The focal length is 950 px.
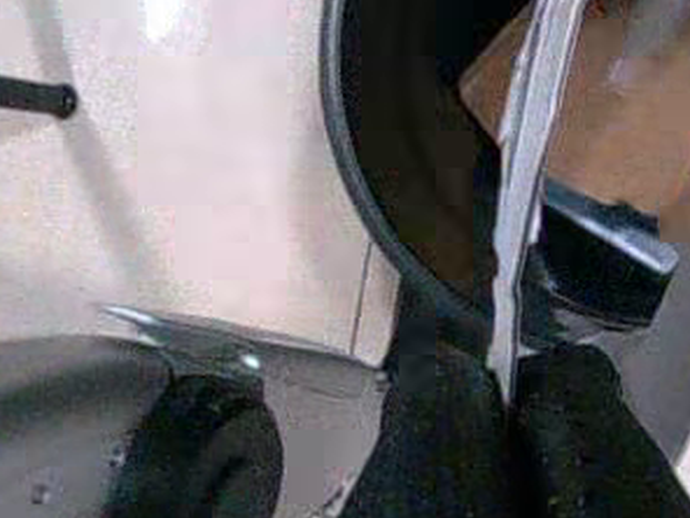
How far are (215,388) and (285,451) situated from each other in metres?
0.069

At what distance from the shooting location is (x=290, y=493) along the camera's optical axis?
1.263 feet

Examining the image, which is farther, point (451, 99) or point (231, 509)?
point (451, 99)

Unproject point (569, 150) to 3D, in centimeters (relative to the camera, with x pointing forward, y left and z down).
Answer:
(53.6, -13.1, -6.2)

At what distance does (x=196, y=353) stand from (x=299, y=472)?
86mm

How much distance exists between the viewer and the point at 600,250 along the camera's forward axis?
0.524 metres

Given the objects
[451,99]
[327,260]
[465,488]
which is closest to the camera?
[465,488]

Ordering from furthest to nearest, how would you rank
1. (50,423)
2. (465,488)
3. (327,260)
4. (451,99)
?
(327,260) > (451,99) > (50,423) > (465,488)

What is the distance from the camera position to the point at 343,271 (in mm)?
683

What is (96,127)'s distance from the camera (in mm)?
760

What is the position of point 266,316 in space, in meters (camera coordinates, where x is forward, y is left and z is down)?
(0.707, 0.055, 0.044)

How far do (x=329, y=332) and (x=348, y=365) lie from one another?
23.7 cm

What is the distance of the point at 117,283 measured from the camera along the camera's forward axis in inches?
29.94

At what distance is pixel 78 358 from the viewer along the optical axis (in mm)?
295

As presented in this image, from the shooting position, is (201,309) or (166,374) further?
(201,309)

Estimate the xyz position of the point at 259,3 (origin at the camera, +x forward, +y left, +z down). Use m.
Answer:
(0.687, 0.058, -0.180)

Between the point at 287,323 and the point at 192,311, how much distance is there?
8.1 cm

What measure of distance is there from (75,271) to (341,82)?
0.450 meters

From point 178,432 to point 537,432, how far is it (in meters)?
0.235

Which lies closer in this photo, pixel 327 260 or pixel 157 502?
pixel 157 502

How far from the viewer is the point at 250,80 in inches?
27.48

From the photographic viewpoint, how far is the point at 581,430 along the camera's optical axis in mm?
74

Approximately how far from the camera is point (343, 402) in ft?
1.423
